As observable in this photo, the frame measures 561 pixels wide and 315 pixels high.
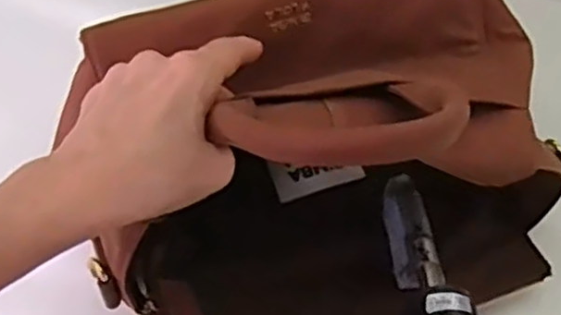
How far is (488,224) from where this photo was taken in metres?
0.46

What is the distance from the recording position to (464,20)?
0.45 m

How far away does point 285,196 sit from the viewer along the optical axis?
47.9 cm

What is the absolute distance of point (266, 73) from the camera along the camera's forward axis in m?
0.44

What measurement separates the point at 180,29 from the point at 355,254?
174 mm

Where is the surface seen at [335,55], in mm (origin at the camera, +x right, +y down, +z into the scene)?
(34, -62, 448)

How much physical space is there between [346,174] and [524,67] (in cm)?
13.1

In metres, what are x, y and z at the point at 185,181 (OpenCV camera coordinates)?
(-0.041, 0.011, 0.321)

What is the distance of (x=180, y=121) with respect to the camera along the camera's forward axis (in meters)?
0.32

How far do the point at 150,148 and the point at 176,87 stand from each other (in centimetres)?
3.1

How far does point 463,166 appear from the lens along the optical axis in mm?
399

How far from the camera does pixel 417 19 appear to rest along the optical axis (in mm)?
447

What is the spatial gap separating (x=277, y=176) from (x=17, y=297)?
0.18 metres

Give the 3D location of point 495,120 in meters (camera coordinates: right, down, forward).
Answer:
(0.117, -0.020, 0.397)

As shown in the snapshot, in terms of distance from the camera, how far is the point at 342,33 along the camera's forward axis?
0.45 m

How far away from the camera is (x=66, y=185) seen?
293 millimetres
